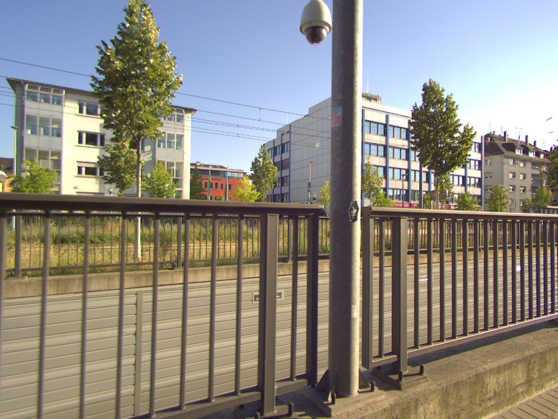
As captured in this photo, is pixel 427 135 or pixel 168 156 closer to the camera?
pixel 427 135

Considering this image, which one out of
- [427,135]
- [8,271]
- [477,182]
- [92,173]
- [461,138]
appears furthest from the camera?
[477,182]

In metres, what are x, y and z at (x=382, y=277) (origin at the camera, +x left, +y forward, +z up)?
(-2.75, 8.97, -1.72)

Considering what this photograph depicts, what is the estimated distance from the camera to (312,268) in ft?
25.7

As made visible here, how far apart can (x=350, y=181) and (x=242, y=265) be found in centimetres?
550

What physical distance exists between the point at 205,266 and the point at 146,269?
1072 mm

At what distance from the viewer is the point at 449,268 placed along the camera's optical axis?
33.9 ft

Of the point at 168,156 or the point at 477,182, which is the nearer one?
the point at 168,156

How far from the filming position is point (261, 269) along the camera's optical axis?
24.0ft

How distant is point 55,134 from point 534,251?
3922cm

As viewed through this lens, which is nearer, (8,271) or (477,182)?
(8,271)

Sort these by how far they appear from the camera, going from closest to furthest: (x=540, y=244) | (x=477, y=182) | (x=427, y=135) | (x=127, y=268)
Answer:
1. (x=540, y=244)
2. (x=127, y=268)
3. (x=427, y=135)
4. (x=477, y=182)

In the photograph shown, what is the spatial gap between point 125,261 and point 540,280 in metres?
6.14

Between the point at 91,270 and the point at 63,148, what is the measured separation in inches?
1375

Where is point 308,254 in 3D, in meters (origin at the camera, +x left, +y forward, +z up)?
(-0.77, 8.75, -1.09)

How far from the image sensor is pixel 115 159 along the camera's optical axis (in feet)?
68.3

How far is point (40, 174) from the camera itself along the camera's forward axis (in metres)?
29.8

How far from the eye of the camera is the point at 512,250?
2.74 metres

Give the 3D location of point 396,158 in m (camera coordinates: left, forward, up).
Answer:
(-19.36, 56.15, 8.12)

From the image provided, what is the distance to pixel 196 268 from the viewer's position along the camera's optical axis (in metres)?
6.67

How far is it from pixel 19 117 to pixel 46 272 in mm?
35561

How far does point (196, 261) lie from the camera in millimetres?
7889

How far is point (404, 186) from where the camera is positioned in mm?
57457
